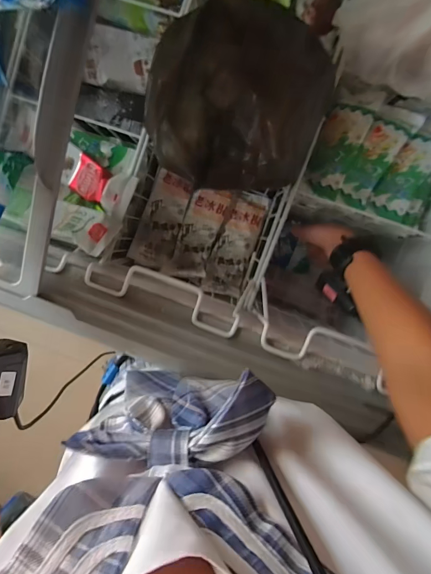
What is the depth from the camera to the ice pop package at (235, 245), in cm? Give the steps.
Edge pixels: (250, 194), (216, 294)
True size across the view ≈ 17.0 cm
Size in pixels = √((250 - 216)² + (294 - 194)²) = 106 px
Focal length ≈ 330 px
Distance = focal length × true size / size in pixels = 330 × 17.0 / 106 = 52.9 cm
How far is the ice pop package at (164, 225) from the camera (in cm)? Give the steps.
Edge pixels: (179, 177), (145, 266)
True size across the view ≈ 15.6 cm
Size in pixels = √((179 - 145)² + (266 - 177)²) = 95 px
Distance = focal length × true size / size in pixels = 330 × 15.6 / 95 = 54.2 cm
